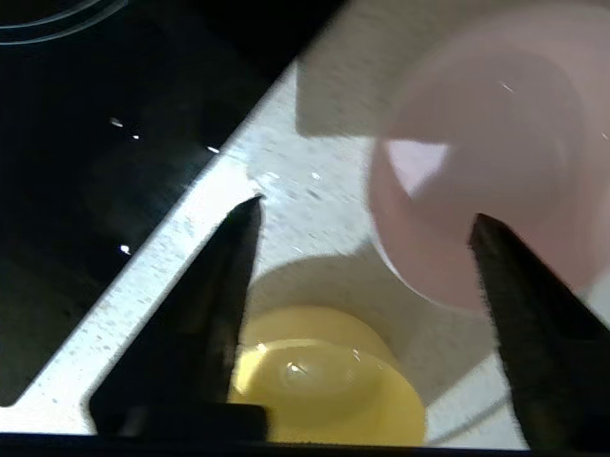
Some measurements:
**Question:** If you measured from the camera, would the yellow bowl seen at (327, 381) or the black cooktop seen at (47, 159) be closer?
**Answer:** That's the black cooktop.

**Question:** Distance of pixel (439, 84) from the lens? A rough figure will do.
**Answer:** Roughly 8 inches.

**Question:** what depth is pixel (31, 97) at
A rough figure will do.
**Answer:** About 7 inches.

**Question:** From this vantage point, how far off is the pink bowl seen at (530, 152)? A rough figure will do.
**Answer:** It's roughly 8 inches from the lens.

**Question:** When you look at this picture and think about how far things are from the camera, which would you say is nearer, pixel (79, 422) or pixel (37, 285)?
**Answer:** I'd say pixel (37, 285).

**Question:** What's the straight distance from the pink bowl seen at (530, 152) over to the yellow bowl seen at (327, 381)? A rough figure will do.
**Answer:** Straight line: 7 inches.

